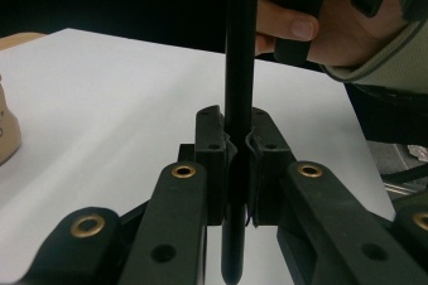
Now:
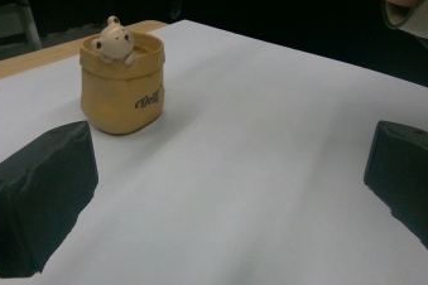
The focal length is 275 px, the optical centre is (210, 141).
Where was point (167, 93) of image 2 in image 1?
[32, 120]
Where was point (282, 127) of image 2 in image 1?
[181, 141]
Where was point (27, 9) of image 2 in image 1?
out of view
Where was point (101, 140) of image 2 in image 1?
out of view
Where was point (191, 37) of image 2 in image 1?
[73, 47]
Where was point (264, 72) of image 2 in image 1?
[160, 78]
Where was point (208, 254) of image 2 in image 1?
out of view
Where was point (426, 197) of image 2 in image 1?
on the gripper
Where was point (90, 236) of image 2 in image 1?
out of view
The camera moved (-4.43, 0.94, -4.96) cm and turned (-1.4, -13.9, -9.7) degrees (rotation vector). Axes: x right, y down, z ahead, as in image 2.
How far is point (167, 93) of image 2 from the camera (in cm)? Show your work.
Match in image 1: (32, 120)
Lens distortion: small
With the camera's turn undone = (32, 120) rotated by (1.4, 13.9, 9.7) degrees = (120, 95)
Parallax in x = 120 - 167 = -47 px
Pixels from centre = 120 - 210 = -90 px
Depth = (focal length * move right - pixels from centre * move ahead) / parallax = (275 * (-4.43) - (-90) * (-4.96)) / (-47) = (-1218.25 - 446.4) / (-47) = -1664.65 / (-47) = 35.4 cm
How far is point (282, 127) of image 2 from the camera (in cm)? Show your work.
Match in image 1: (181, 141)
Lens distortion: small
With the camera's turn undone = (181, 141) rotated by (1.4, 13.9, 9.7) degrees = (249, 135)
Parallax in x = 249 - 282 = -33 px
Pixels from centre = 249 - 210 = 39 px
Depth = (focal length * move right - pixels from centre * move ahead) / parallax = (275 * (-4.43) - 39 * (-4.96)) / (-33) = (-1218.25 - (-193.44)) / (-33) = -1024.81 / (-33) = 31.1 cm
